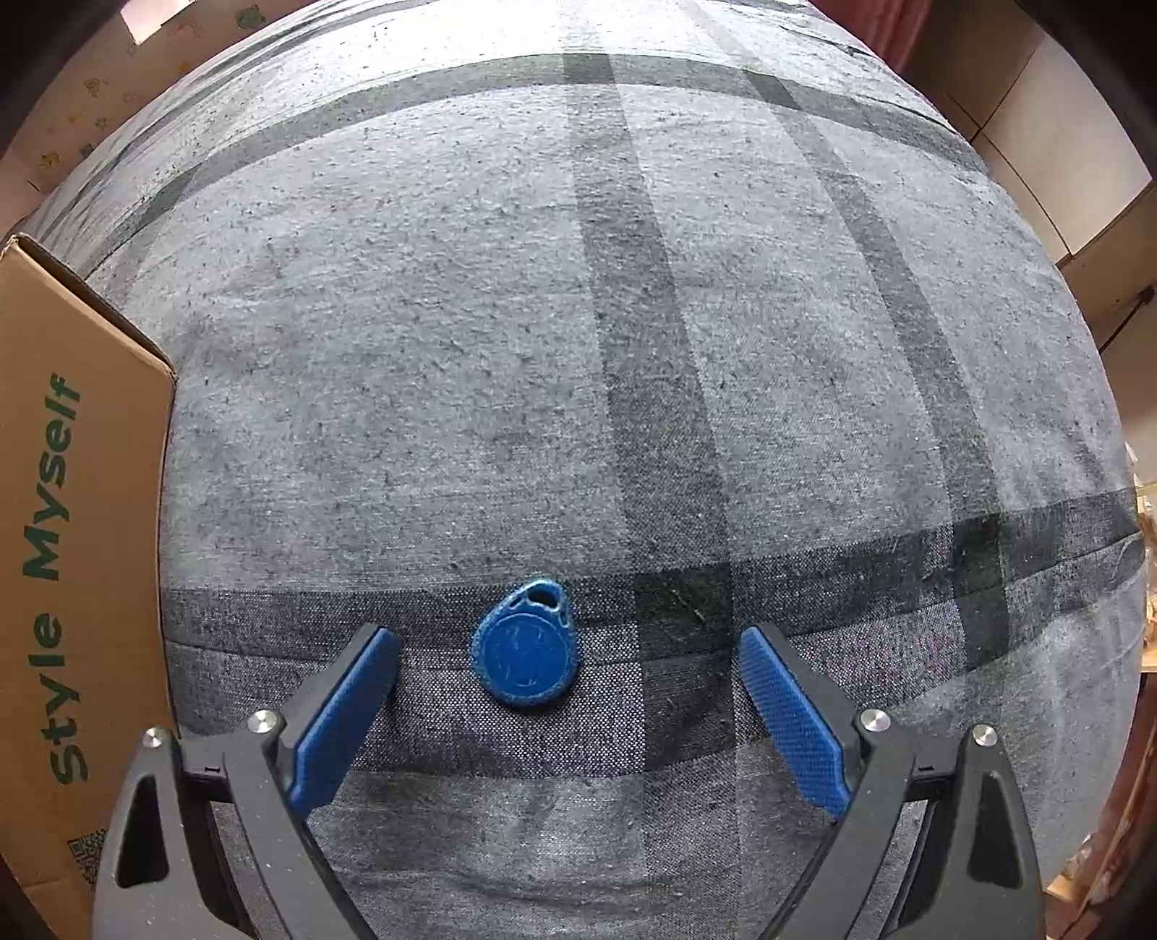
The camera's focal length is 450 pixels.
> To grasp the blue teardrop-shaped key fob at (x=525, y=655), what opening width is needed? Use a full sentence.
In reality, the blue teardrop-shaped key fob at (x=525, y=655) is 0.028 m wide.
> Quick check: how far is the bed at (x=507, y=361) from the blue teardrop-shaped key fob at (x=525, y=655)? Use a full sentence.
A string stretched from the bed at (x=507, y=361) to the blue teardrop-shaped key fob at (x=525, y=655) would measure 0.081 m.
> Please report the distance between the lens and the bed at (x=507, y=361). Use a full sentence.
In camera coordinates, the bed at (x=507, y=361) has a depth of 0.123 m.
